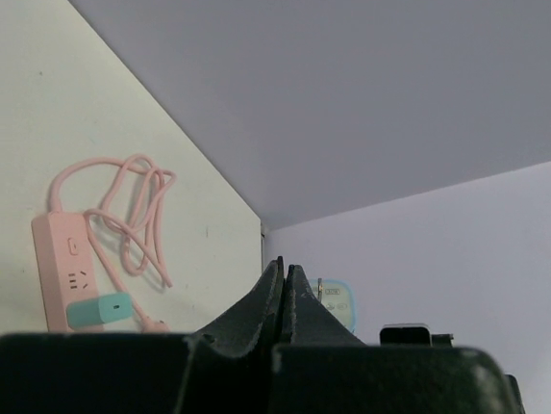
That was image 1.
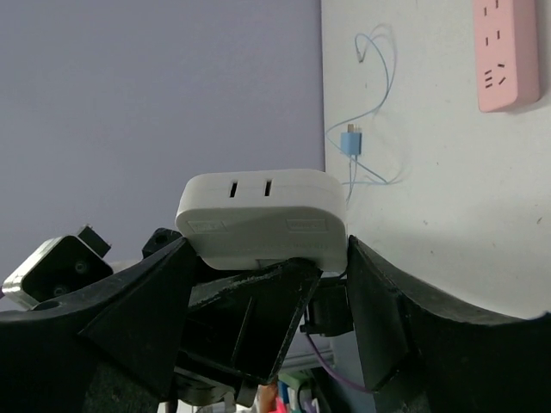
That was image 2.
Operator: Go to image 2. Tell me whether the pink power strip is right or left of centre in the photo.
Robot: right
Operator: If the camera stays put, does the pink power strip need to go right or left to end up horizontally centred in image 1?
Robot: right
